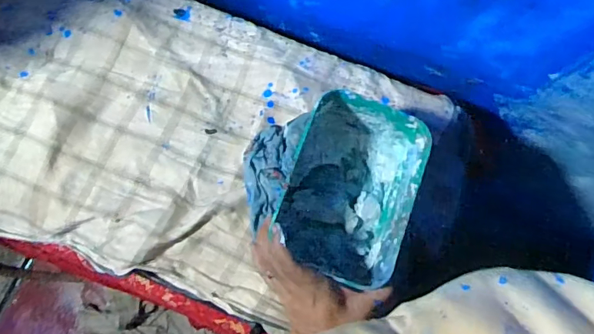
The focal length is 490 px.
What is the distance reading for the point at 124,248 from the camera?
626mm

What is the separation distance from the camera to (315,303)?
1.677 ft

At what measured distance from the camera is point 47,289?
145.3 cm

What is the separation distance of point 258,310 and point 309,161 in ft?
0.66

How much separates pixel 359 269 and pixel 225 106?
289mm

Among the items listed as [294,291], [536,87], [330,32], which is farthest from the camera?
[330,32]

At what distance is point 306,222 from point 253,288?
0.370 feet

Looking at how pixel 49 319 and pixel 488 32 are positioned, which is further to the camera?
pixel 49 319

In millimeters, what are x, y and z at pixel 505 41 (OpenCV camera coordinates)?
(287, -173, 678)

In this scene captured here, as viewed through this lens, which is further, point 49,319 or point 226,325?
point 49,319

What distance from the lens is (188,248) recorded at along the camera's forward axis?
643 millimetres

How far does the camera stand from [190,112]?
0.69 m

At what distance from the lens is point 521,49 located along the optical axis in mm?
678

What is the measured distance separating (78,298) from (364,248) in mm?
1157

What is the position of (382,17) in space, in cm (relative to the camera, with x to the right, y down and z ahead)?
(12.6, -22.2, 73.3)

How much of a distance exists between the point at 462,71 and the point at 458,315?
515 millimetres

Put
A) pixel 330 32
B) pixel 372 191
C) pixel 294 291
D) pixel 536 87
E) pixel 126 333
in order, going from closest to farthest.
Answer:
1. pixel 294 291
2. pixel 372 191
3. pixel 536 87
4. pixel 330 32
5. pixel 126 333

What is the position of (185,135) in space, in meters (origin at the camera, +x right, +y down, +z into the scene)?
(-0.152, -0.043, 0.676)

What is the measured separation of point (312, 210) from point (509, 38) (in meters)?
0.36

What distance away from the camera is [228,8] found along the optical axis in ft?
2.69

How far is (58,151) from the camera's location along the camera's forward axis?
66.7 cm

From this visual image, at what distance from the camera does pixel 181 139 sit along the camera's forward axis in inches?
26.60

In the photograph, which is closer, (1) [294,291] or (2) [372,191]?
(1) [294,291]
